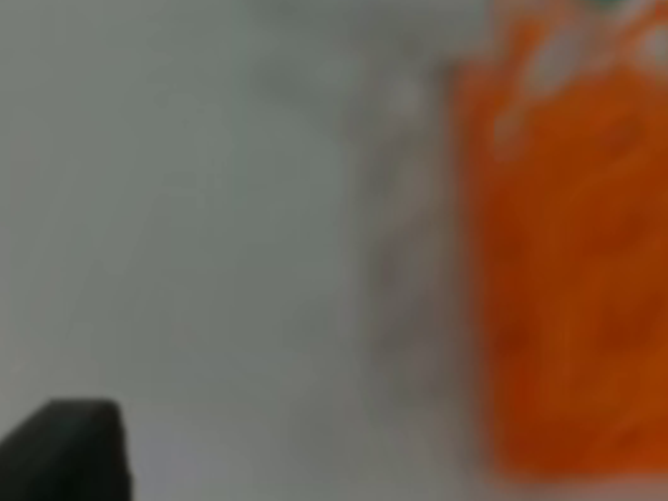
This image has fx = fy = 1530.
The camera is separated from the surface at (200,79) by 0.498 m.
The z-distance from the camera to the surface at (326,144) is 0.495 m.
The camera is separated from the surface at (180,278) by 0.458 m.
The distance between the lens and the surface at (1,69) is 0.484 m.
